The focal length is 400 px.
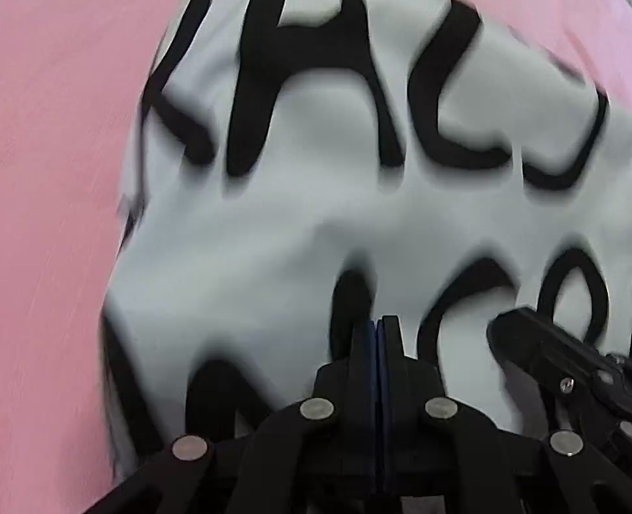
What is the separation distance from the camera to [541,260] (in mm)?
153

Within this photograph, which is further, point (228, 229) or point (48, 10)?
point (48, 10)

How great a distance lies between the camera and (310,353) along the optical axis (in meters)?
0.122

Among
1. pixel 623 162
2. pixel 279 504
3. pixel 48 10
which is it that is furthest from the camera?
pixel 48 10

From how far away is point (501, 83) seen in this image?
0.142 metres

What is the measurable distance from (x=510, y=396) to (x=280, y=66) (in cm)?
15.1

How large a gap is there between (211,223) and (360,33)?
3.33 inches

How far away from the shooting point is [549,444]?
0.209ft

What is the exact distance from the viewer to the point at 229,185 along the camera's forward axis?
12.3 cm

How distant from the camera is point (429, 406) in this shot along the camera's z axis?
0.078 m

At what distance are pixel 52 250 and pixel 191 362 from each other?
10.7 cm

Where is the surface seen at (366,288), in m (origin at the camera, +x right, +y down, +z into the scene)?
(0.016, 0.010, 0.130)

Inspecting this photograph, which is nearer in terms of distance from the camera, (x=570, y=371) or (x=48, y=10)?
(x=570, y=371)

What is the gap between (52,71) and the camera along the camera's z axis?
20.0 cm

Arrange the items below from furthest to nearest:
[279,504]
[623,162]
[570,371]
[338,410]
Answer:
[623,162], [570,371], [338,410], [279,504]

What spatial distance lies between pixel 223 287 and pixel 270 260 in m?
0.016

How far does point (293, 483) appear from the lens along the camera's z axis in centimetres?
6.1

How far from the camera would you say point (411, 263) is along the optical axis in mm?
136

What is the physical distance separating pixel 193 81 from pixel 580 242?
0.176 metres

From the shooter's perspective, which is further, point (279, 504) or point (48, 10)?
point (48, 10)

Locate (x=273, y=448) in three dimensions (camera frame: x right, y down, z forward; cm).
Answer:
(-0.9, 3.5, 6.9)

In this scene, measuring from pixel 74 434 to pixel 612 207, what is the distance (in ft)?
0.878

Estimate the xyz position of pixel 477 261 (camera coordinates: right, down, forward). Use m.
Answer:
(0.060, 0.002, 0.144)
